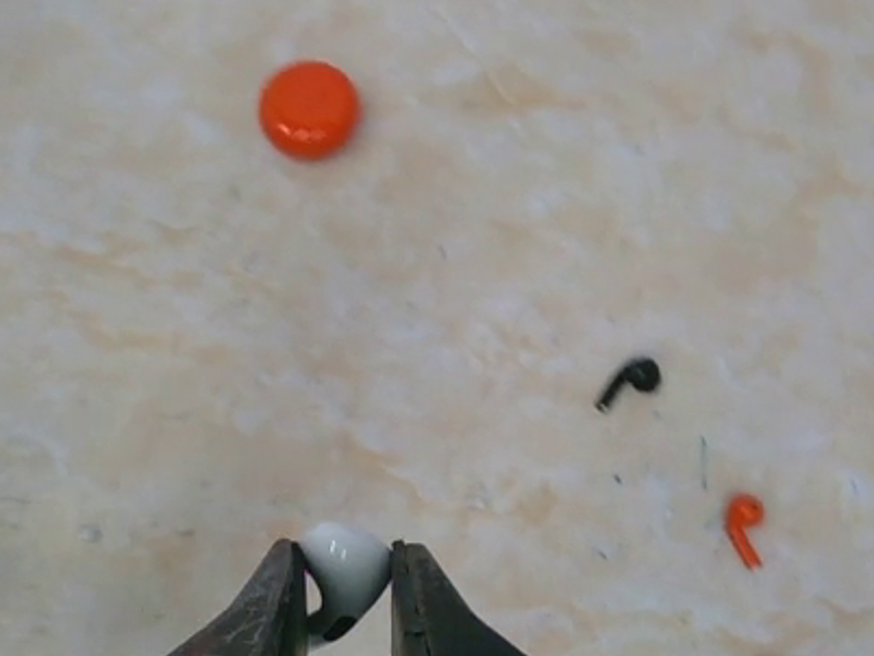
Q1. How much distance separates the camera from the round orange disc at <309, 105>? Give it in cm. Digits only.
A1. 40.4

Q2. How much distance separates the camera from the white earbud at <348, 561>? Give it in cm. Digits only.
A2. 14.4

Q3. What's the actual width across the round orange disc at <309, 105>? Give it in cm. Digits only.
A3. 4.7

